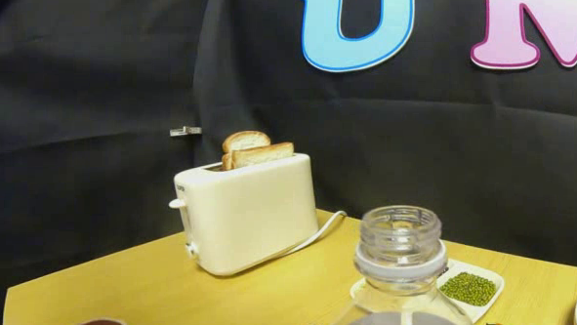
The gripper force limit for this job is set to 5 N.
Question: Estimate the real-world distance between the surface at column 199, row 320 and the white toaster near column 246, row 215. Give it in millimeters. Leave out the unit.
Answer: 181

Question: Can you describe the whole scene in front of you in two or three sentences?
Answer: A white toaster with bread sticking out of its slots sits on a light wooden table, with its white cord trailing behind it. In the foreground there is an open clear bottle, and behind it a white dish holding small green beans or grains. A black cloth backdrop hangs behind the table, with parts of large blue and pink letters at the top.

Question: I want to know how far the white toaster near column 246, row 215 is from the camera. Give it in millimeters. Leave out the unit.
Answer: 454

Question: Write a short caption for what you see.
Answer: Toaster with bread on a wooden table

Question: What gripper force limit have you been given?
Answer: 5 N

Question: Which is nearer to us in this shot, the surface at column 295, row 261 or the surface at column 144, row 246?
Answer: surface at column 295, row 261

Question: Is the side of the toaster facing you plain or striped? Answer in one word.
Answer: Plain

